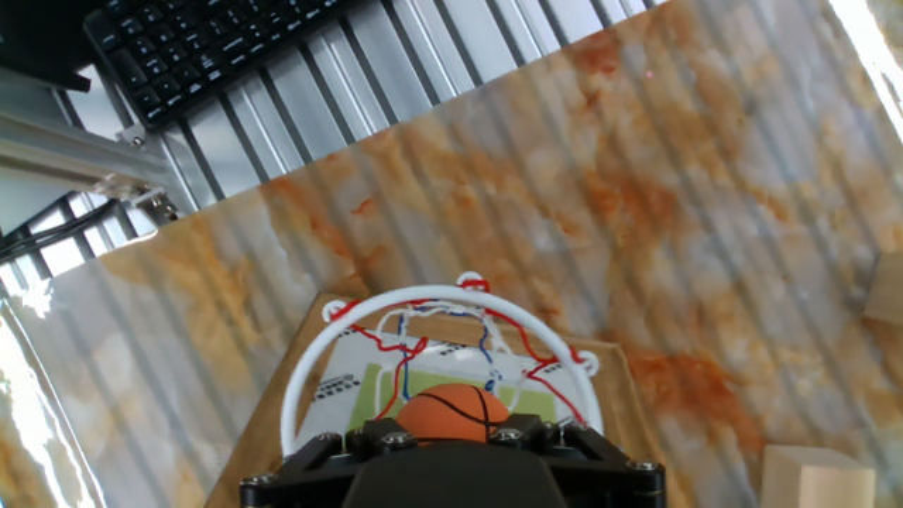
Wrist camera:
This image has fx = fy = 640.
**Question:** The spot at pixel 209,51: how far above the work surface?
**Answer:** About 2.0 cm

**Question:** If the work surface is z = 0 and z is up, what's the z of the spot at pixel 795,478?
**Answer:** About 5.0 cm

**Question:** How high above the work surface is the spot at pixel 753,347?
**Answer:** About 0.0 cm

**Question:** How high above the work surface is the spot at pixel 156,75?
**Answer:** About 2.1 cm

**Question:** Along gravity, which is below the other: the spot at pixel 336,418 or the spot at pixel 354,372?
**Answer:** The spot at pixel 354,372

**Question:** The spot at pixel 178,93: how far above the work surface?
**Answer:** About 2.0 cm

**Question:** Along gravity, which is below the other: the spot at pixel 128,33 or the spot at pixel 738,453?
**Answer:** The spot at pixel 738,453

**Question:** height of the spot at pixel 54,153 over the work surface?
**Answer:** About 15.9 cm

